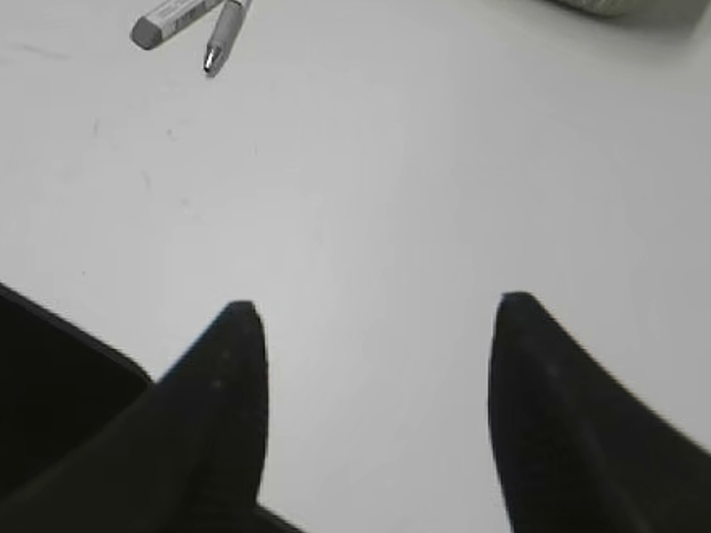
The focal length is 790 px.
the spot at (96,485) camera distance ... 3.0 inches
the spot at (293,499) depth (from camera) ... 12.9 inches
relative depth the spot at (387,440) wrt the spot at (521,417) ... 9.4 inches
the spot at (155,280) distance from viewpoint ... 14.7 inches
